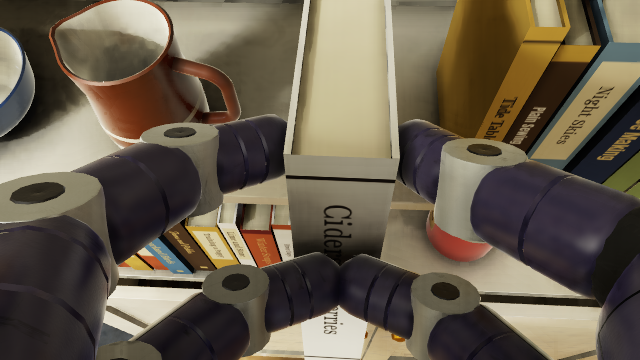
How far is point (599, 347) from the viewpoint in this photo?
0.090 metres

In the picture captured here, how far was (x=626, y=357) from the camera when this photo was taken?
0.257ft

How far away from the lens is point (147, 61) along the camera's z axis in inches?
18.43

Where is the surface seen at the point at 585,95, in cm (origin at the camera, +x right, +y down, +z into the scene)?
(17.4, -5.5, 31.3)

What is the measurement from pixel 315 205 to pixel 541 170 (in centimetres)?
8.3

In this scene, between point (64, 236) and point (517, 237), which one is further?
point (517, 237)

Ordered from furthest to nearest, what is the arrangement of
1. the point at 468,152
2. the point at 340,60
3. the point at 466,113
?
the point at 466,113, the point at 340,60, the point at 468,152

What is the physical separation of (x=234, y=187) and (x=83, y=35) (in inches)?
12.36

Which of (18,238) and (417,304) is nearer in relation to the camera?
(18,238)

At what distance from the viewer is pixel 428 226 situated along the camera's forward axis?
75.5cm

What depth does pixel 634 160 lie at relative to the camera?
1.232 ft

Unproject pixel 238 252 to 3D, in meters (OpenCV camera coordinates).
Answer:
(-0.112, 0.100, 0.657)

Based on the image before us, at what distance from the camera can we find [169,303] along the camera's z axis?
30.01 inches

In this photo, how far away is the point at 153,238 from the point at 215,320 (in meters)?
0.042

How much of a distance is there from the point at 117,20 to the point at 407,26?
31.0 centimetres

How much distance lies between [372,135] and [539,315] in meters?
0.666

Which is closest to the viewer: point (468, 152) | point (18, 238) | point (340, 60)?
point (18, 238)

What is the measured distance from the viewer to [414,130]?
174mm

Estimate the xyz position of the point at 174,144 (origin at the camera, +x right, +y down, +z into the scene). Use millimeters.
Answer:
(-46, -11, 150)

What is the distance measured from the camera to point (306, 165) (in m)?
0.165

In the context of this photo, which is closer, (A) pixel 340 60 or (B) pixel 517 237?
(B) pixel 517 237

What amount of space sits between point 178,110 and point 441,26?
0.315 metres

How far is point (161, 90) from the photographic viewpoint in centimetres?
38.9
